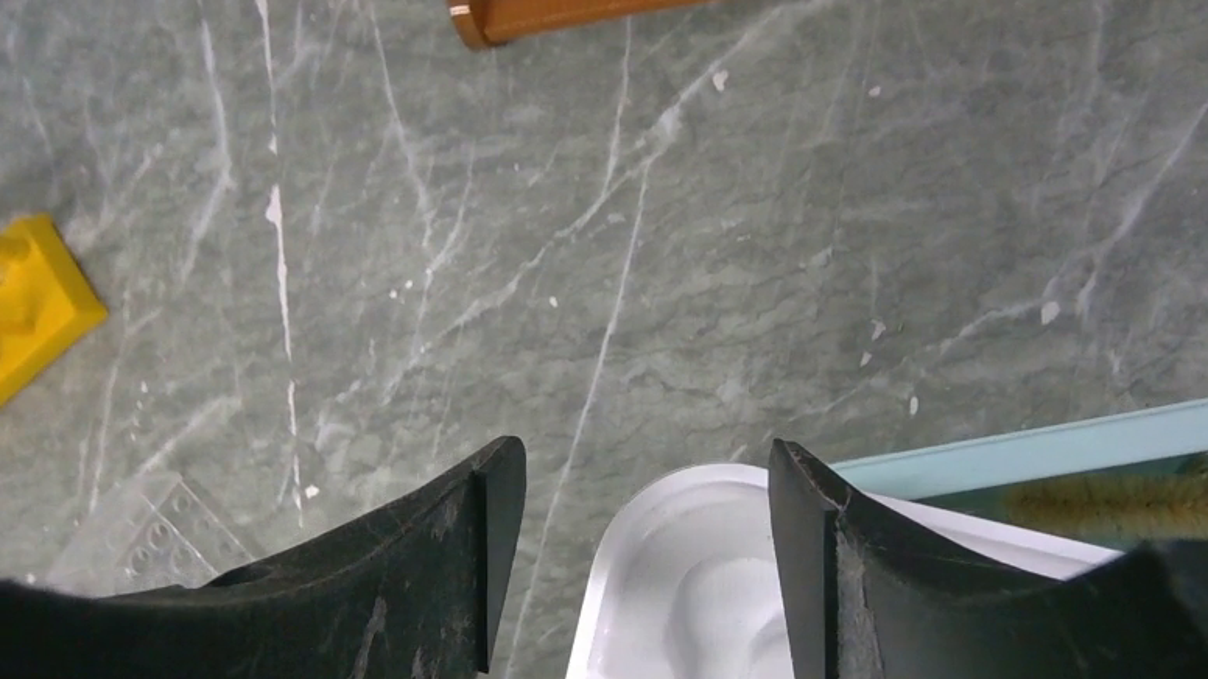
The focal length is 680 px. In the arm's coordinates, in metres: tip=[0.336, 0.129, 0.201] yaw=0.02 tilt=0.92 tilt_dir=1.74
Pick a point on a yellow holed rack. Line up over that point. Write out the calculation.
Yellow holed rack: at (52, 310)
Spot straight below the gripper: (733, 421)
Gap right in the image ≈ -0.400 m
Gap up in the image ≈ 0.062 m
Image right, in the arm's axes = (cos(yaw), sin(yaw)) = (cos(0.02), sin(0.02)) = (1.000, 0.020)
Image up, in the arm's axes = (-sin(yaw), cos(yaw)) = (-0.020, 1.000)
Move = gap right × image right + gap up × image up = -0.400 × (1.000, 0.020) + 0.062 × (-0.020, 1.000) = (-0.401, 0.054) m
Target = tip + move = (0.336, 0.129) + (-0.401, 0.054) = (-0.065, 0.183) m
Length of the move = √((-0.401)² + 0.054²) = 0.405 m
Lined up before the move (within 0.02 m)? 0.405 ≥ 0.02, so no
